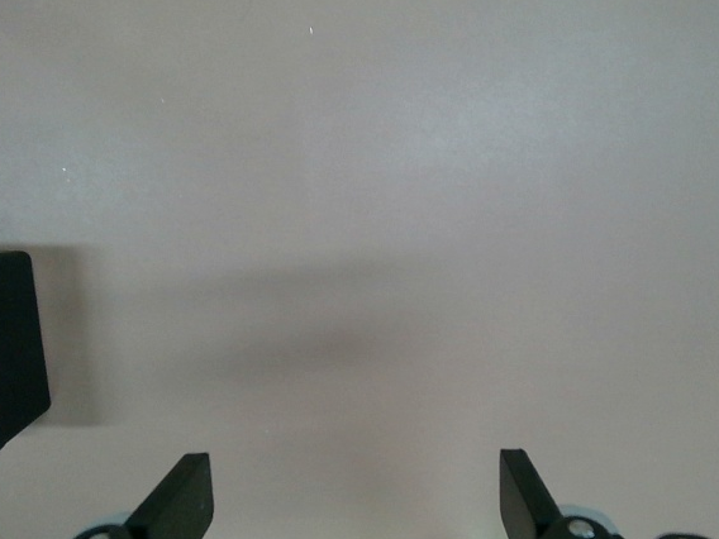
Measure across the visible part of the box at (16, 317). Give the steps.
True size ≈ 22.5 cm
Endpoints: (16, 251), (16, 435)
Apparent size = 435 - 251 = 184 px
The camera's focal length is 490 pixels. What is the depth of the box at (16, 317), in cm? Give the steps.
Depth = focal length * true size / apparent size = 490 * 22.5 / 184 = 59.9 cm
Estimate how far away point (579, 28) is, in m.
0.552
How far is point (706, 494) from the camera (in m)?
0.660
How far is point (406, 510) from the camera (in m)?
0.684
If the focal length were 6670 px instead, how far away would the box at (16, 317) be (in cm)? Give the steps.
Depth = focal length * true size / apparent size = 6670 * 22.5 / 184 = 815.6 cm
